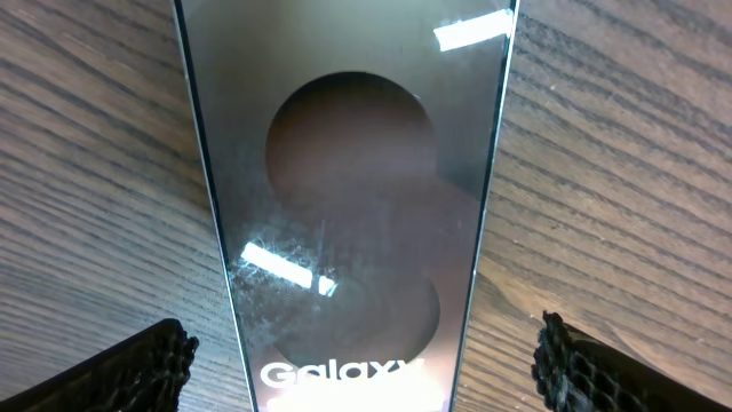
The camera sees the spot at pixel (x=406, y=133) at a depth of 10cm.
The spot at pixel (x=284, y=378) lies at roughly 14cm from the camera.
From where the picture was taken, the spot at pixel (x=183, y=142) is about 10cm away.
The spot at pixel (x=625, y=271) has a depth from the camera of 14cm.
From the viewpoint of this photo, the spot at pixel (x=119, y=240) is 11cm away.
